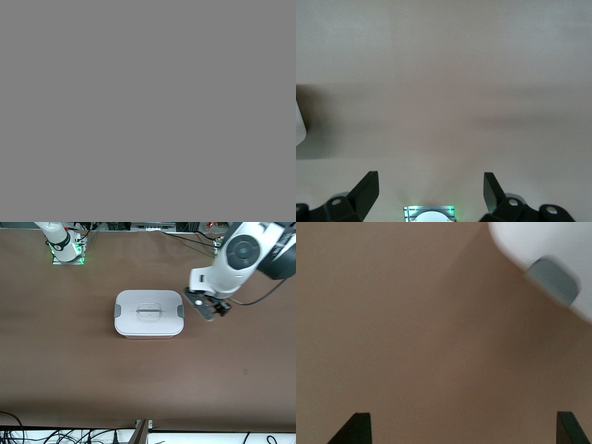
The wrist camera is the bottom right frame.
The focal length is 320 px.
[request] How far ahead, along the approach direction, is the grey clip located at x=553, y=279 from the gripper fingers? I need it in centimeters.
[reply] 19.4 centimetres along the approach axis.
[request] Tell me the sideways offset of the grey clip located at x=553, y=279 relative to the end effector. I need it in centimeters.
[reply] I'd say 8.7 centimetres right.
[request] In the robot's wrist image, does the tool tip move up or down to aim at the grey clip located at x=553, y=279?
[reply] Up.
